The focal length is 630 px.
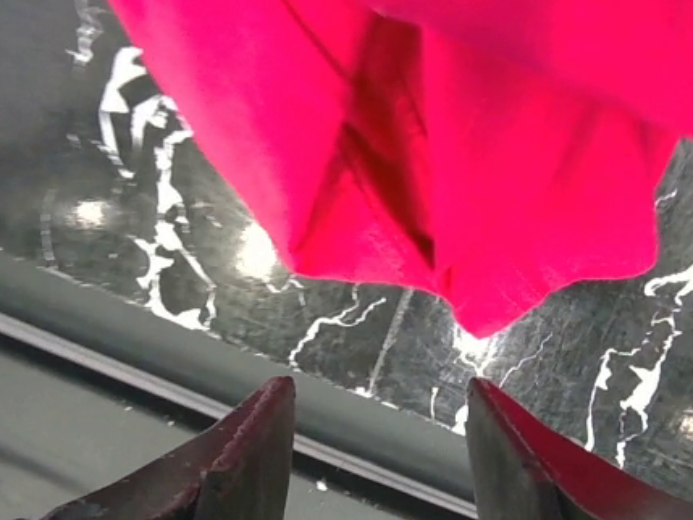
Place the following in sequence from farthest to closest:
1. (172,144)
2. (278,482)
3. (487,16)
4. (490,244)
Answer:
(172,144)
(490,244)
(278,482)
(487,16)

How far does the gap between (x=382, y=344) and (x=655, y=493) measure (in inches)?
5.15

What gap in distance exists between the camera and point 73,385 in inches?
9.73

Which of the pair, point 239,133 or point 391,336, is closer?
point 239,133

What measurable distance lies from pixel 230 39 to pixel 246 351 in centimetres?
10.9

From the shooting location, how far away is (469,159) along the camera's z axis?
0.136 metres

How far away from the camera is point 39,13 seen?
199 mm

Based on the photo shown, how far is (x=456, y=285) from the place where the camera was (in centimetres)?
16.2

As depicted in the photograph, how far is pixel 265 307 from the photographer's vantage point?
0.212 metres

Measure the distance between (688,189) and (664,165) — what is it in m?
0.010

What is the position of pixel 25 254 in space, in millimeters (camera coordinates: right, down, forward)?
(-114, -2, 232)

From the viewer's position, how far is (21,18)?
202 millimetres

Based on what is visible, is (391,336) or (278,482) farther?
(391,336)

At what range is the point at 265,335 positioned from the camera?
0.710 feet

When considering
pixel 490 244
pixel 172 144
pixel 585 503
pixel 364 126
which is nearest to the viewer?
pixel 585 503

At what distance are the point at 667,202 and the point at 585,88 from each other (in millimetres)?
71

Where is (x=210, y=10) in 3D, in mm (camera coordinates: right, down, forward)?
(-30, -55, 147)

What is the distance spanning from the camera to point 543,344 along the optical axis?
0.190 metres

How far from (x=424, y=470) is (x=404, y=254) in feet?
0.306

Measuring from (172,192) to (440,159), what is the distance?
0.103 m

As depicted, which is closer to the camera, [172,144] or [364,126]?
[364,126]

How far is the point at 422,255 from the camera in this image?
0.171 m

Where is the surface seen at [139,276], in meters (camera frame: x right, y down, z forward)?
(-0.071, 0.006, 0.222)
